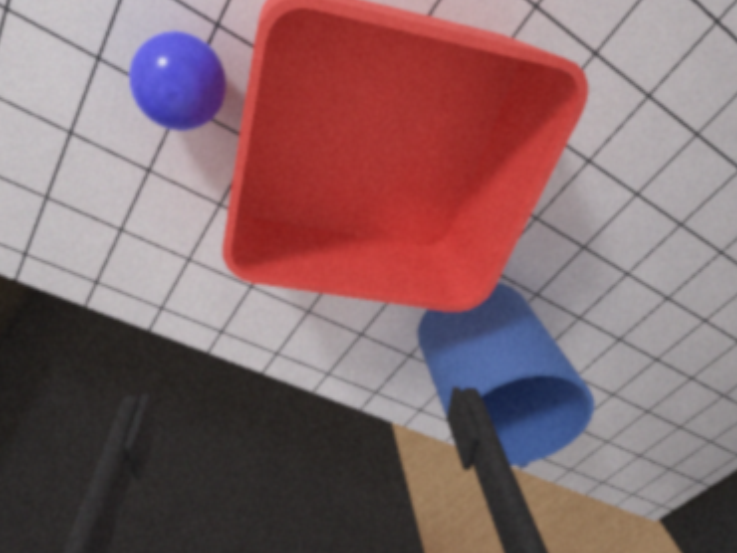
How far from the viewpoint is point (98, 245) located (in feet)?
0.89

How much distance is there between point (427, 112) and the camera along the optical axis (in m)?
0.26

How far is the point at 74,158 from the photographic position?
0.24 m

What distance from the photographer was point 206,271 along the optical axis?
0.29 meters

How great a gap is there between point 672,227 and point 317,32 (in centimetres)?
25.0

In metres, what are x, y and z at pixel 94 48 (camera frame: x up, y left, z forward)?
(0.108, 0.130, 0.212)

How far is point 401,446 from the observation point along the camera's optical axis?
1508 millimetres

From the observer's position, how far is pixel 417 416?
1.313 ft

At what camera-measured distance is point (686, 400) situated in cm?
43.8

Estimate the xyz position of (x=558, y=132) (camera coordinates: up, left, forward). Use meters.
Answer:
(0.062, -0.078, 0.216)

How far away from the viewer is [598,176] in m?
0.30
